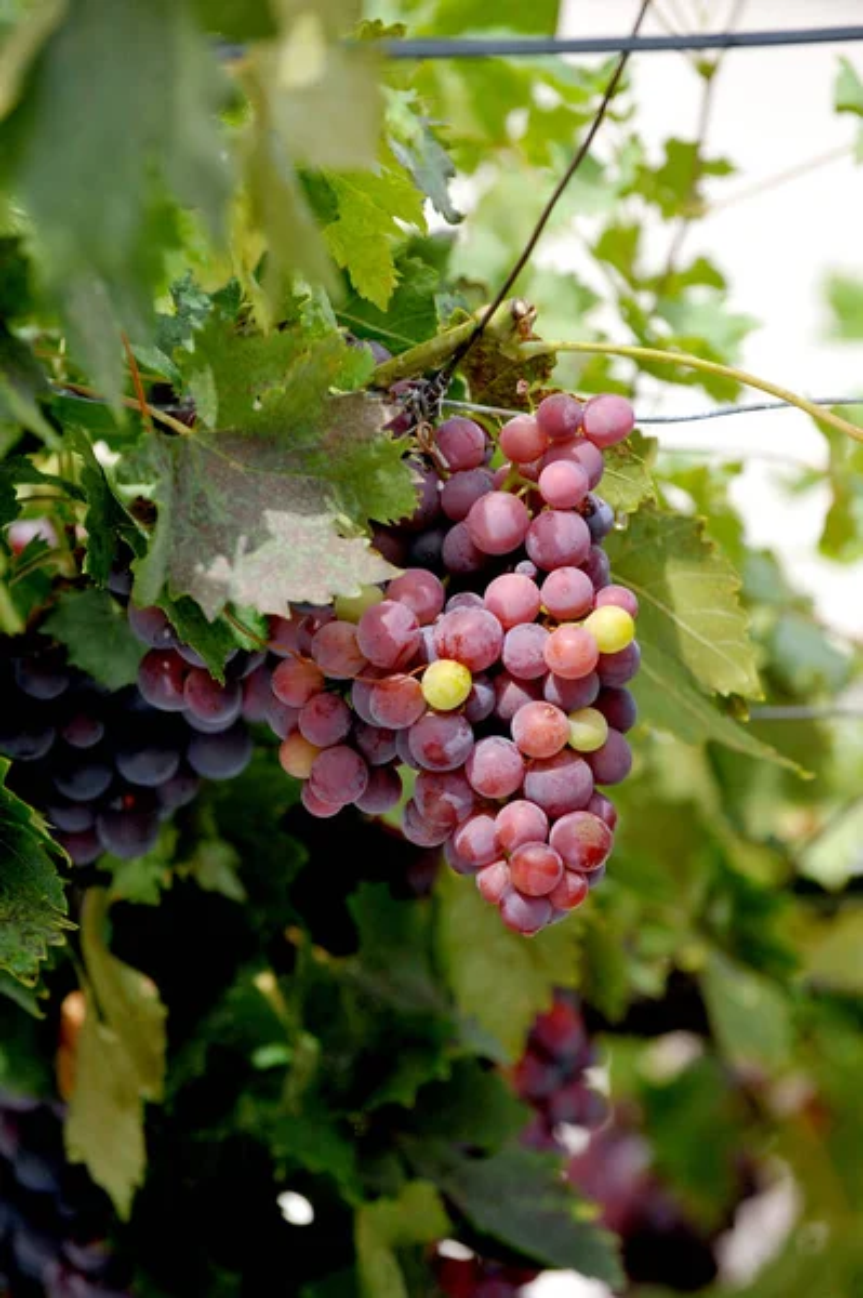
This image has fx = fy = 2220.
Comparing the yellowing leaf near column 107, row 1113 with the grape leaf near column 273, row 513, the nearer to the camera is the grape leaf.
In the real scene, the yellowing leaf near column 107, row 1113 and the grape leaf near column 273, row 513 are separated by 31 cm, point to point.
